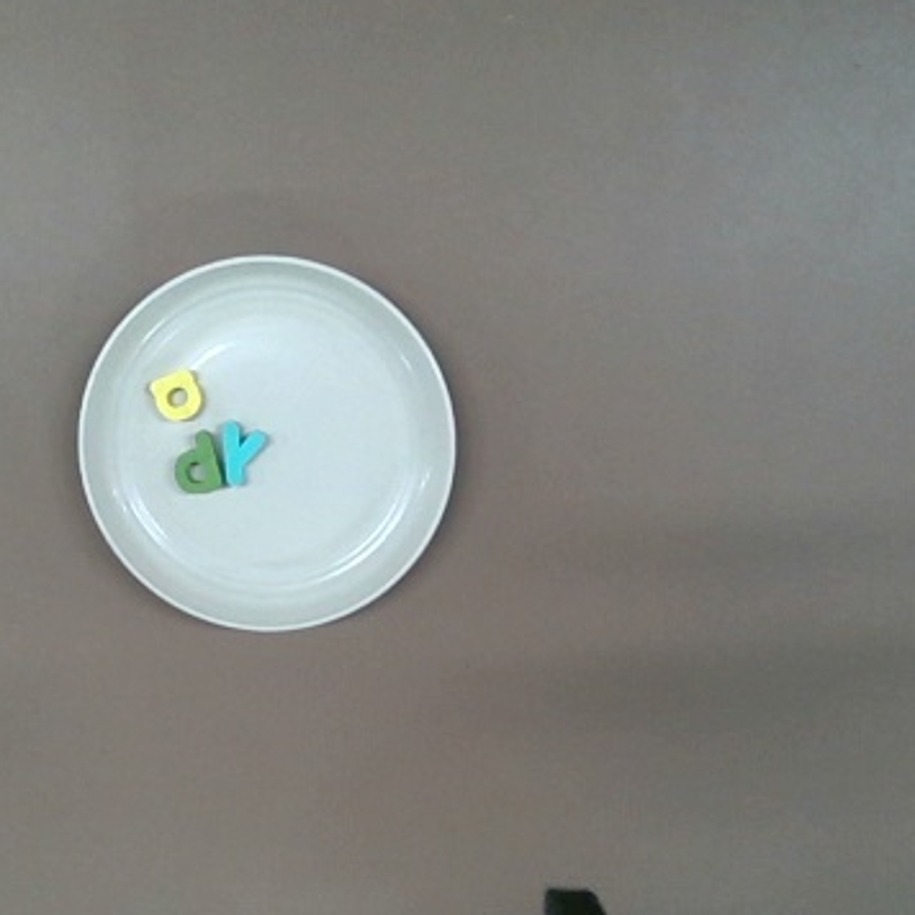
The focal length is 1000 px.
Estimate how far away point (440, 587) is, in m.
0.566
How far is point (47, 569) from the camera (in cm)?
56.3
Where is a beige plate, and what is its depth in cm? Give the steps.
Pixel: (355, 559)
Edge pixels: (78, 444), (456, 444)
Size in the image = 456 - 78 = 378 px
Actual size ~ 19.9 cm
Depth = focal length * actual size / size in the image = 1000 * 19.9 / 378 = 52.6 cm
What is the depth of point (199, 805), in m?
0.596
